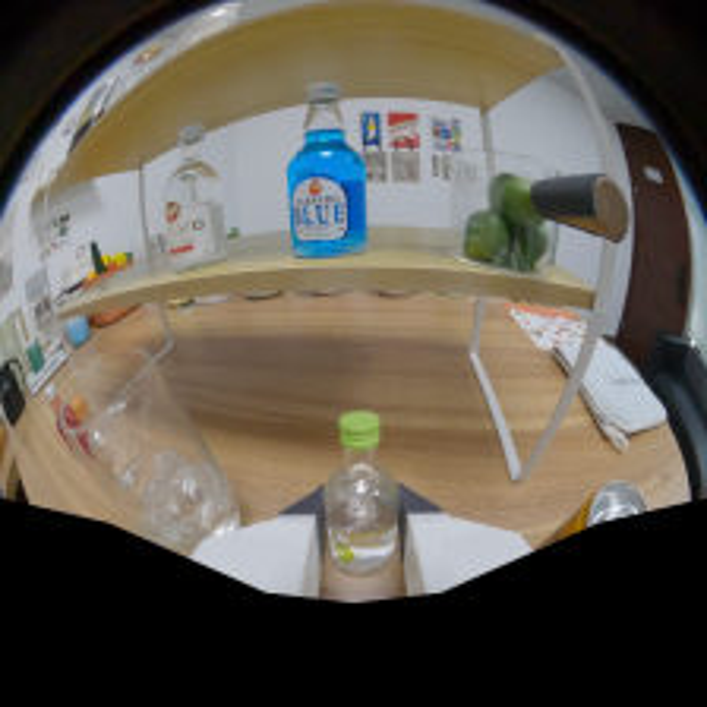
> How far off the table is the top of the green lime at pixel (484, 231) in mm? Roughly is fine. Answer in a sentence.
Its top is 183 millimetres up.
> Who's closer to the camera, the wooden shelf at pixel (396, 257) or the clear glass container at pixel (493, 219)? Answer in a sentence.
Pretty sure it's the clear glass container.
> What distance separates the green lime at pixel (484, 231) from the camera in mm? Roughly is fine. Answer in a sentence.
Its depth is about 101 millimetres.
